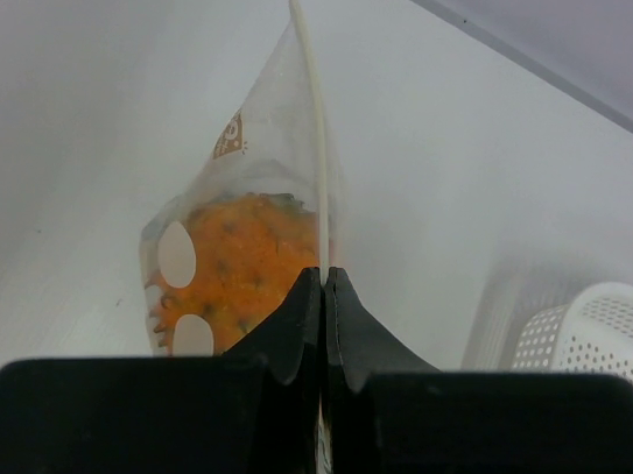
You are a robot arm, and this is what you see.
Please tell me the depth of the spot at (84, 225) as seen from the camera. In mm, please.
381 mm.

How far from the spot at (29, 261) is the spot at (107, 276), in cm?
6.0 cm.

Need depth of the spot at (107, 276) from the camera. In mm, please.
380 mm.

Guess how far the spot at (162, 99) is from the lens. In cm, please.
41.7 cm.

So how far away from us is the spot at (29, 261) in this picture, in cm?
36.6 cm.

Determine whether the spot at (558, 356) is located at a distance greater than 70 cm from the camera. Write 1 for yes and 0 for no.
0

